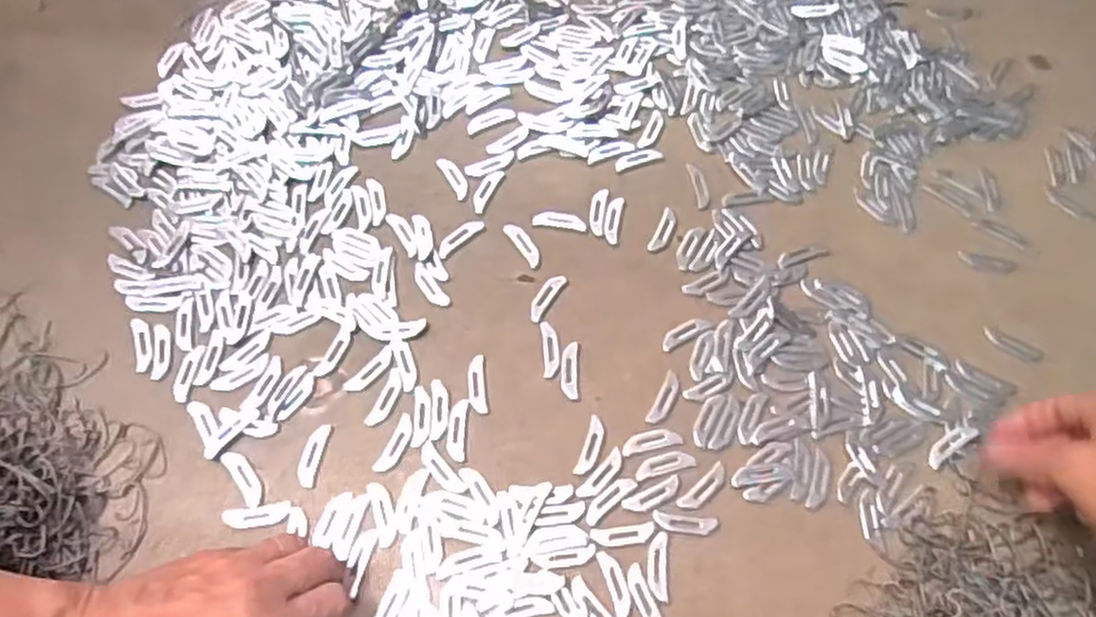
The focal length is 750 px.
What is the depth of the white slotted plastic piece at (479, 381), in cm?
43.9
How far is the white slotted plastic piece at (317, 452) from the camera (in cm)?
42.4
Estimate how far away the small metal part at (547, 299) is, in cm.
46.7
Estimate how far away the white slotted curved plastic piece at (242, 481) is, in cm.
41.8
